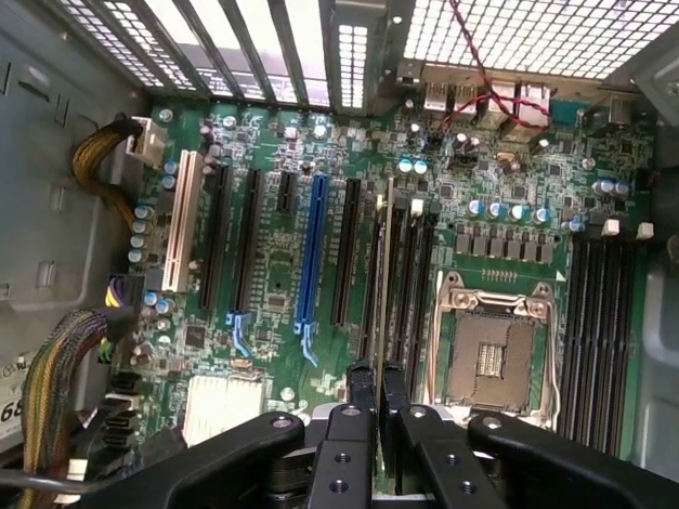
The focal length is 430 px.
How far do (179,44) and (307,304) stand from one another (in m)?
0.153

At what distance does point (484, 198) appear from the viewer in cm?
26.5

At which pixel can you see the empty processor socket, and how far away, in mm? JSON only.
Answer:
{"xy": [488, 357], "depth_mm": 257}

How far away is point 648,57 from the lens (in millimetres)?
204

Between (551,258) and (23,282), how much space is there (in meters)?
0.280

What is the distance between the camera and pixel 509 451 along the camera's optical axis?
0.308 ft

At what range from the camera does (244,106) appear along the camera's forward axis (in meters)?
0.273

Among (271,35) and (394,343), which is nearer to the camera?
(271,35)

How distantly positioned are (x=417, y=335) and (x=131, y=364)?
17.2 centimetres

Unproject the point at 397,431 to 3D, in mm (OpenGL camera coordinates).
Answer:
(15, -46, -110)

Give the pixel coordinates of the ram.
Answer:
(382, 275)

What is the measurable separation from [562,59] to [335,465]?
225 mm

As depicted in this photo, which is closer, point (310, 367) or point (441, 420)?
point (441, 420)

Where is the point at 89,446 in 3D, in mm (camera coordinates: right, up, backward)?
(-129, -100, -218)

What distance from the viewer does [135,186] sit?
26.9 cm

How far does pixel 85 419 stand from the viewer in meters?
0.249

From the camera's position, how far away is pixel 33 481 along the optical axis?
177 mm

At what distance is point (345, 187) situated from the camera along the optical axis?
0.854 ft

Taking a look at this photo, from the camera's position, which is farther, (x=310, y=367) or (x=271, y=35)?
(x=310, y=367)
